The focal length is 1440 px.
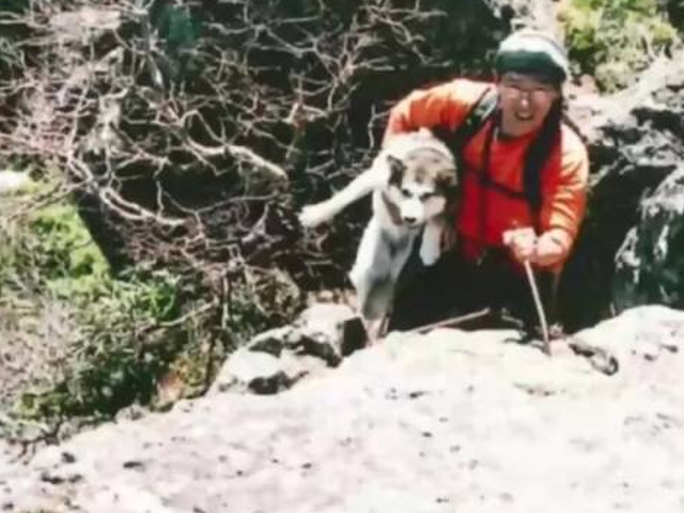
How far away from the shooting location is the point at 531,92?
6256 millimetres

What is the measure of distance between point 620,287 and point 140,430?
11.4 ft

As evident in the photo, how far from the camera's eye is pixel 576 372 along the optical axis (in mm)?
5653

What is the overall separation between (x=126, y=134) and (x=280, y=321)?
1864 millimetres

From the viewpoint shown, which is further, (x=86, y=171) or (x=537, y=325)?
(x=86, y=171)

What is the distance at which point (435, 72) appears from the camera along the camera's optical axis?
10.1m

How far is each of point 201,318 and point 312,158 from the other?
4.77 feet

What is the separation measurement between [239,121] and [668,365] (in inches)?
211

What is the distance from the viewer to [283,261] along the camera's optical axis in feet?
35.0

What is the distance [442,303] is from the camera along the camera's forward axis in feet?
23.5

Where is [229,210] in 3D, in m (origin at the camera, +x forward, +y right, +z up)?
(10.53, -0.82, 0.34)

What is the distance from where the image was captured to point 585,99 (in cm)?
987

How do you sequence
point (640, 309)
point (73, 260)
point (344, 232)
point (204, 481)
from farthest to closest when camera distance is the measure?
point (73, 260), point (344, 232), point (640, 309), point (204, 481)

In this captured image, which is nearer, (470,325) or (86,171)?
(470,325)

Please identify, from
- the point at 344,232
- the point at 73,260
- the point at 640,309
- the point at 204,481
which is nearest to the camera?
the point at 204,481

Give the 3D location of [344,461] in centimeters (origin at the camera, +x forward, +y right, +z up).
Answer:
(510, 1, -72)

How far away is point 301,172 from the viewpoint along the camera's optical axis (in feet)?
34.5

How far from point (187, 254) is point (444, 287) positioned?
399cm

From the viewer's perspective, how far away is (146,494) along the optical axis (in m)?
4.99

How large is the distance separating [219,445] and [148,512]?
402 mm

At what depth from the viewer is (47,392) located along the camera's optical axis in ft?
36.0

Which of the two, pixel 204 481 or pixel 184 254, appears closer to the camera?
pixel 204 481

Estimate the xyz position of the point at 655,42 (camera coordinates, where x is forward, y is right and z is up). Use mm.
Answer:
(10856, 2338, 1595)
